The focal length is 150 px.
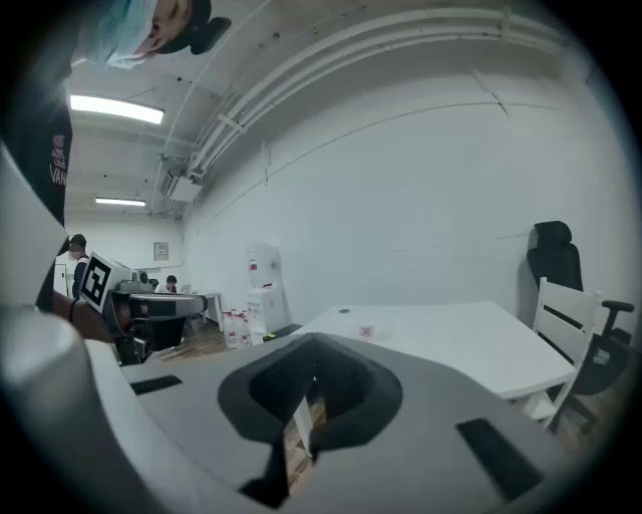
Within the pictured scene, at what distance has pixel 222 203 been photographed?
7.307 ft

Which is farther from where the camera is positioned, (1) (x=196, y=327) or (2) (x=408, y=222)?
(1) (x=196, y=327)

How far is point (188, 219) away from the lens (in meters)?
3.40

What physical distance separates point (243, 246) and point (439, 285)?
2.12m

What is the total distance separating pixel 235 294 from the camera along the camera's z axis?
2.04m

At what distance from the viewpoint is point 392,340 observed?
1.490 feet

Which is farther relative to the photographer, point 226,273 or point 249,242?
point 226,273

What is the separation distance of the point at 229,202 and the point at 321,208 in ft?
5.60

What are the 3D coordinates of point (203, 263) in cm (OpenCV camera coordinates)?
(-246.3, 14.3, 274.1)

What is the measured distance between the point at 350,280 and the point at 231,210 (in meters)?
2.04

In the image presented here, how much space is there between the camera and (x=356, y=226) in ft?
3.68

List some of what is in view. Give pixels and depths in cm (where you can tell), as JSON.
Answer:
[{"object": "water dispenser", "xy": [264, 292]}, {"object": "container", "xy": [366, 330], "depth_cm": 48.7}]

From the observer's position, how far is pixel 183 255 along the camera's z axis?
3.73m

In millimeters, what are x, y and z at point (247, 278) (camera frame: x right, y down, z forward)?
(-945, 285, 1858)

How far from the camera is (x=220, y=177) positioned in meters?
2.33

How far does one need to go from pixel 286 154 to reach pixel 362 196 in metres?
1.05

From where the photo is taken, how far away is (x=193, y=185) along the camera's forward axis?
7.419ft

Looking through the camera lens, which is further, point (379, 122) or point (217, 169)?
point (217, 169)
